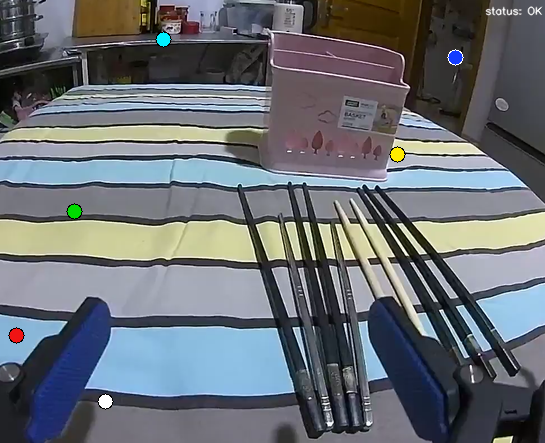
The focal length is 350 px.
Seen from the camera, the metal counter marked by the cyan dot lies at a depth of 118.7 cm.
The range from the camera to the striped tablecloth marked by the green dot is 25.8 cm.
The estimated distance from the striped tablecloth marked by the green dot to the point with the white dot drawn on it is 17.5 cm.
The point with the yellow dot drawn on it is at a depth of 44.1 cm.
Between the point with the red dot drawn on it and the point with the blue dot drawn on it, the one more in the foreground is the point with the red dot drawn on it.
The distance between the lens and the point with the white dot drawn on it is 14.1 cm.
